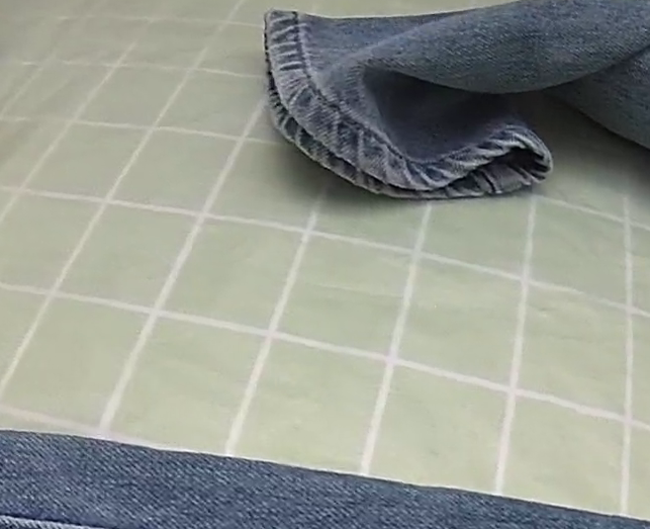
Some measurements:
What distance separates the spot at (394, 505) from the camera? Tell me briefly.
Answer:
The camera sees the spot at (394, 505) at a depth of 18.6 centimetres.
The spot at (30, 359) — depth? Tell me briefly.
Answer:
From the viewpoint of this photo, the spot at (30, 359) is 22.5 centimetres away.
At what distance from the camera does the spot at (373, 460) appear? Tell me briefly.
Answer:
Along the camera's viewing axis, the spot at (373, 460) is 20.4 centimetres out.
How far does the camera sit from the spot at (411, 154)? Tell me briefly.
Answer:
The range from the camera to the spot at (411, 154) is 27.5 centimetres.
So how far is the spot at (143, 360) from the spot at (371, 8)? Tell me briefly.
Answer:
The real-world distance between the spot at (143, 360) and the spot at (371, 8) is approximately 24.1 centimetres.
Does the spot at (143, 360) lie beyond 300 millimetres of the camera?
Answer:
no
